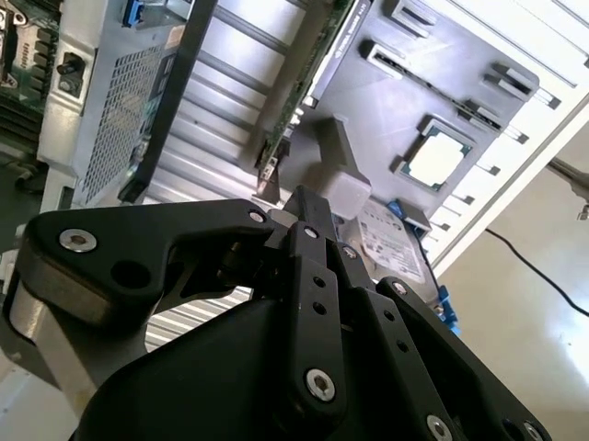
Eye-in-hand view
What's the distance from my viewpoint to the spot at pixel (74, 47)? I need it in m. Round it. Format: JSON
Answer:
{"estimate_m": 0.17}
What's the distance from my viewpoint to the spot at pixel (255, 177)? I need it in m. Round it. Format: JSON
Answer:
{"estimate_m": 0.39}
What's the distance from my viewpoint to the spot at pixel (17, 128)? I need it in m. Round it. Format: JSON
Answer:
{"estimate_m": 0.34}
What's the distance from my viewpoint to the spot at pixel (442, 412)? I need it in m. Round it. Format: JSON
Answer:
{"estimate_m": 0.07}
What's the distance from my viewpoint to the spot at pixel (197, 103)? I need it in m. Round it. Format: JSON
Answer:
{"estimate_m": 0.35}
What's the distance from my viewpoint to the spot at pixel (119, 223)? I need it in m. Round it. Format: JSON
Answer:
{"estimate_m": 0.08}
